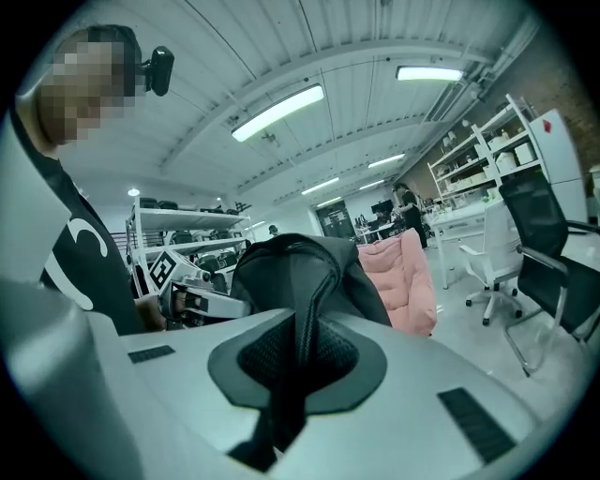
Query: Now determine: pixel 178,159 or the pink chair near 408,281, which is farther from the camera?
Result: pixel 178,159
Query: Could you figure out which of pixel 349,133 and pixel 374,245 is farther away?
Result: pixel 349,133
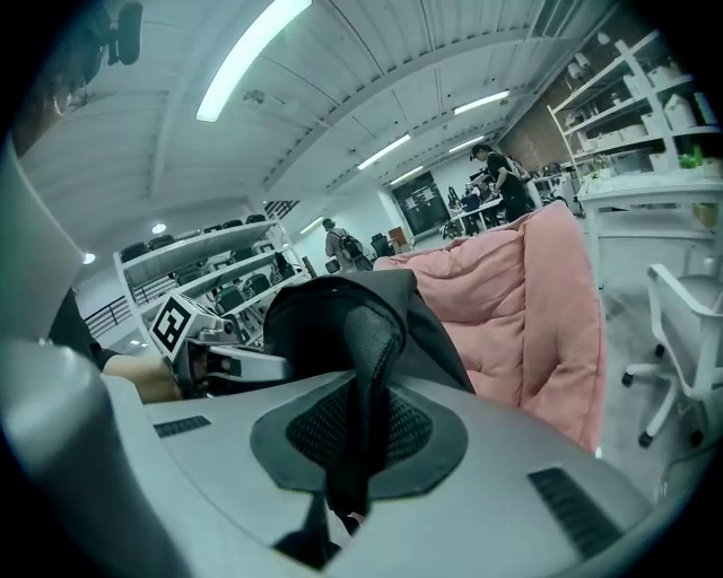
Query: Now determine: pixel 374,149 or pixel 443,300, which is farther from the camera?
Result: pixel 374,149
Query: Could you figure out which of pixel 354,160 and pixel 221,264 is farther away?
Result: pixel 354,160
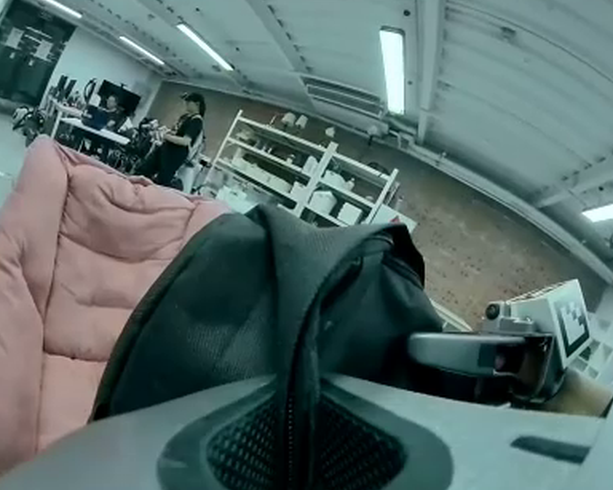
Query: Now determine: pixel 420,136 or pixel 235,55, which is farther from the camera?
Result: pixel 235,55
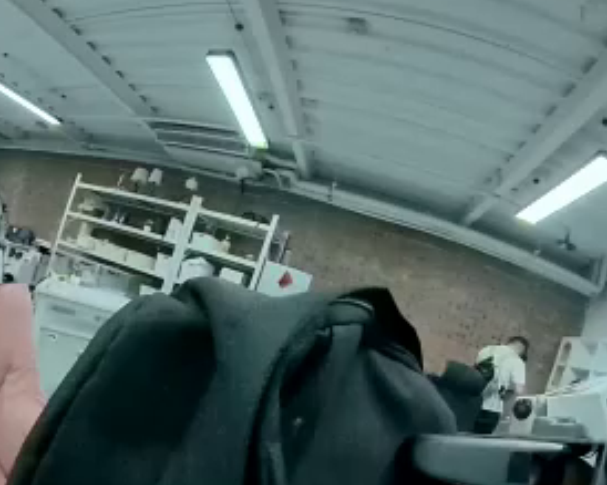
Query: Now determine: pixel 450,300 or the strap near 262,435, which is farther from the camera?
Result: pixel 450,300
